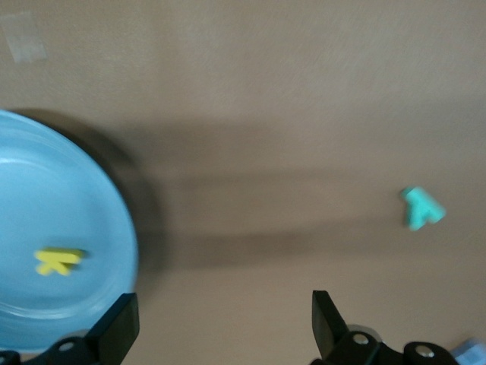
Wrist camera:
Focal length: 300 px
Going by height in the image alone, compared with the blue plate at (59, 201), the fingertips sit lower.
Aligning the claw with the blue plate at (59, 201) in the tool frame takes 13.5 centimeters left and 4.4 centimeters up.
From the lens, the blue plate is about 22.7 centimeters away.
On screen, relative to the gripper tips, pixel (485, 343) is lower.
